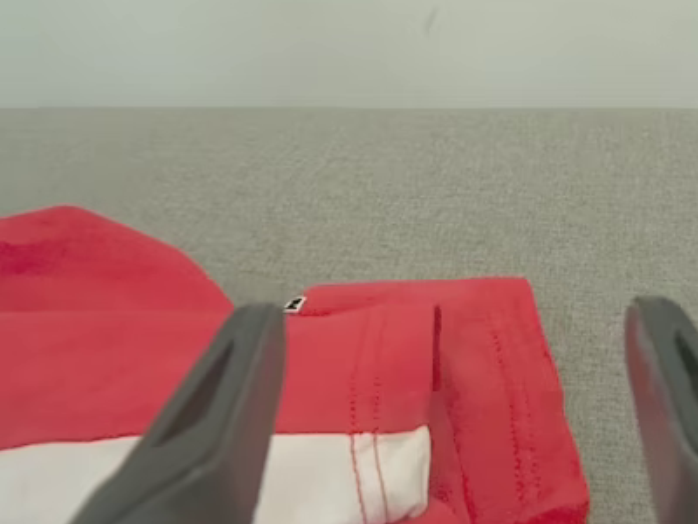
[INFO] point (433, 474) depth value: 0.205 m
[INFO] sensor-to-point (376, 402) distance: 0.200 m
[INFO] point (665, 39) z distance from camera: 0.581 m
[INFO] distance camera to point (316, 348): 0.220 m
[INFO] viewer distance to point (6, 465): 0.205 m
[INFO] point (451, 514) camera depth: 0.185 m
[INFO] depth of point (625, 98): 0.611 m
